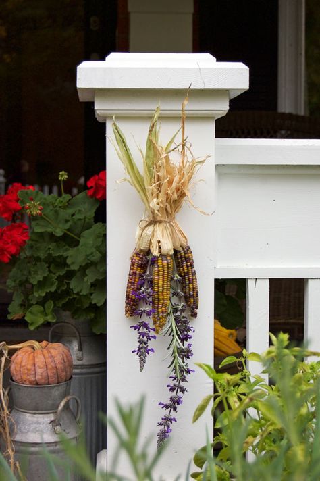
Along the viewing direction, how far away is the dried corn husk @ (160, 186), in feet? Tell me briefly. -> 6.1 ft, roughly.
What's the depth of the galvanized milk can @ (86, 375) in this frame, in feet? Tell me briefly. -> The depth is 7.6 ft.
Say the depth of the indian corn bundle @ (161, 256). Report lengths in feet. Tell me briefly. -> The camera is 6.1 ft from the indian corn bundle @ (161, 256).
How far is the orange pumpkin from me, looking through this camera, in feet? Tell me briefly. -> About 6.8 ft.
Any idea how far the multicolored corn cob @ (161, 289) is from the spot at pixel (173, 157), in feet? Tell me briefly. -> Approximately 0.8 ft.
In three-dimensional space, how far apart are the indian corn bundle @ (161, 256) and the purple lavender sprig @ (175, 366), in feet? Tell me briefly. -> They're about 0.7 ft apart.
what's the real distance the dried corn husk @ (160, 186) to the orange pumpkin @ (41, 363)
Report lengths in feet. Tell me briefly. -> About 1.5 ft apart.
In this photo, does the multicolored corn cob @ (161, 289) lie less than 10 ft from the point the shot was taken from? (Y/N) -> Y.
